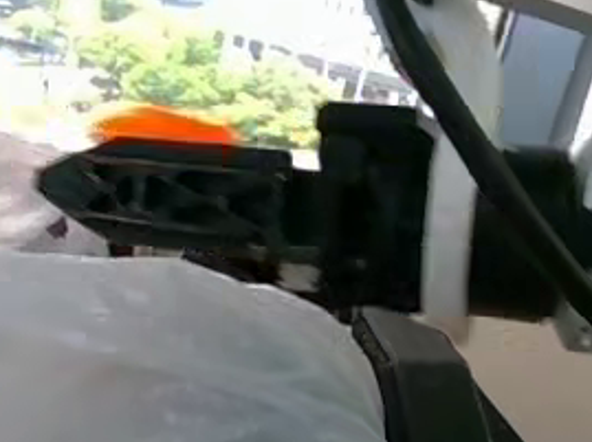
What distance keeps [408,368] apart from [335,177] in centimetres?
15.5

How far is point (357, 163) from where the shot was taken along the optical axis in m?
0.229

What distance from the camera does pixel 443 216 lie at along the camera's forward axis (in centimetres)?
23.0

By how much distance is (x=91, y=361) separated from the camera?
0.075 metres

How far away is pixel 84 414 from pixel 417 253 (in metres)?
0.166

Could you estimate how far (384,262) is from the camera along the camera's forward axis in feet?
0.769

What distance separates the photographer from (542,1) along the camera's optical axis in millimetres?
988

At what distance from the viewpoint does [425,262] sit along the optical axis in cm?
23.3

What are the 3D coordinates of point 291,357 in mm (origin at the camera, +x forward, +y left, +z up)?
(71, 0, -11)

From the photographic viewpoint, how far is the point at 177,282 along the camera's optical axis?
0.078m

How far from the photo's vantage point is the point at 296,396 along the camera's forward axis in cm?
6.9

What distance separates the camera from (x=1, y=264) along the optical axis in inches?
3.42

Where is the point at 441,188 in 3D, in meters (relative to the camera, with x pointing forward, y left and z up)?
(0.229, -0.037, 0.008)

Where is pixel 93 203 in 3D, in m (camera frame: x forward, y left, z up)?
(0.230, 0.053, 0.004)
